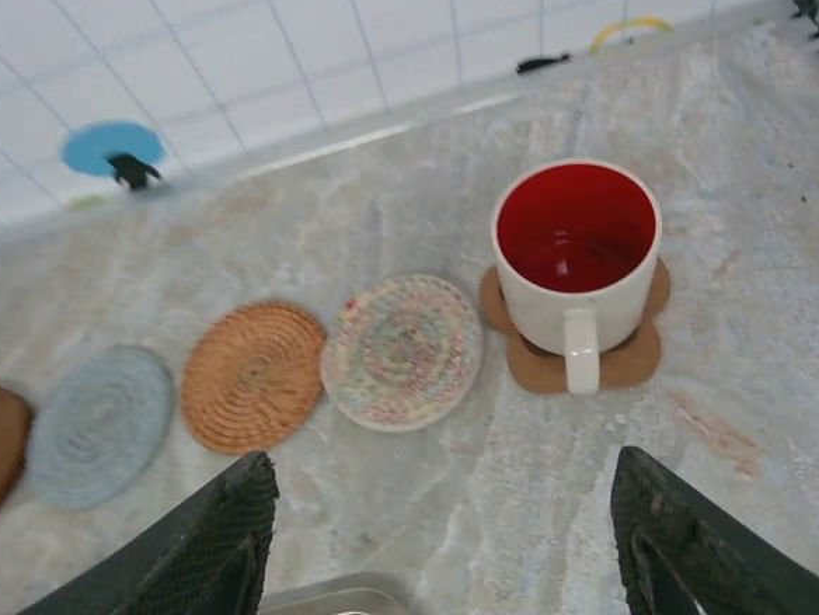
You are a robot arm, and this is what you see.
Splitting the image down the middle and listing items per half, on which half's list, left or right, does the orange woven coaster at (251,386) not appear?
right
Would the cup sit on the left once the photo is rotated through 180 degrees?
yes
